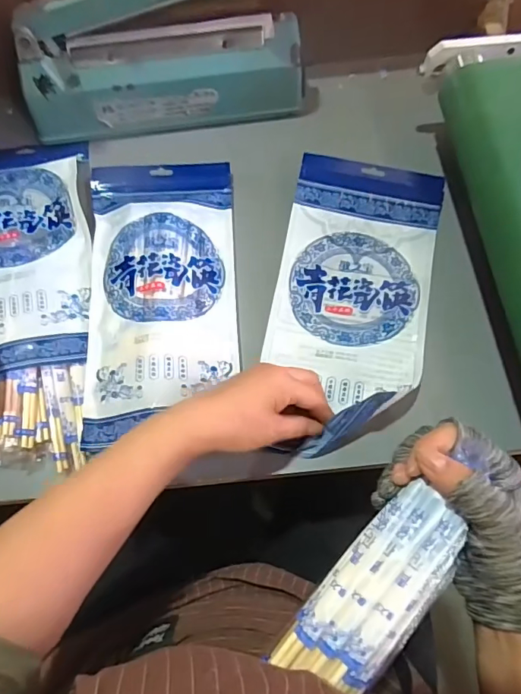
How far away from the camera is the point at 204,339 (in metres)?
0.441

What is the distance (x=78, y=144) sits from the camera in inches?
22.48

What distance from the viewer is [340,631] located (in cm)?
28.3

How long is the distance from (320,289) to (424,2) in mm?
348

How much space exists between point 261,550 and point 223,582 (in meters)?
0.126

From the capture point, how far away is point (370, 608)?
0.928 feet

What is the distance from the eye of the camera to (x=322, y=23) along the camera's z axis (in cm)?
56.9

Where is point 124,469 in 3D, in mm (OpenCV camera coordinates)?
(-94, 85, 319)

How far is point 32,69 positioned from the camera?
20.08 inches

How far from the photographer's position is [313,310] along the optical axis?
476 mm

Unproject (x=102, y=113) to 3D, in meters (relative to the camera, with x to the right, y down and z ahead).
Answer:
(-0.177, -0.259, 0.553)

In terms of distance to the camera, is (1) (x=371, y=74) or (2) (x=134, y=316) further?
(1) (x=371, y=74)

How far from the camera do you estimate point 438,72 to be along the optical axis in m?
0.508

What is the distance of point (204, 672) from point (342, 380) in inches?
10.84

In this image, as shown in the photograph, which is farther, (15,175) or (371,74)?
(371,74)

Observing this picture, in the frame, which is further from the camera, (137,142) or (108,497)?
(137,142)

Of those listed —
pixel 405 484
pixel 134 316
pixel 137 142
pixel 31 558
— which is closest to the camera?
pixel 31 558

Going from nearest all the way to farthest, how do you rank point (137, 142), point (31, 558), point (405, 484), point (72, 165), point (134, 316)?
point (31, 558), point (405, 484), point (134, 316), point (72, 165), point (137, 142)

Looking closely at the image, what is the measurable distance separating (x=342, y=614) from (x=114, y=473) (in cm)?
17.4

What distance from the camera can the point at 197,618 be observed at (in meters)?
0.393

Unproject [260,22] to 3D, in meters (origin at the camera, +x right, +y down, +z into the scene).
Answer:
(-0.001, -0.329, 0.520)

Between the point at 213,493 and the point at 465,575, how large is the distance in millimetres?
313

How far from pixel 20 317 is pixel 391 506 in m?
0.364
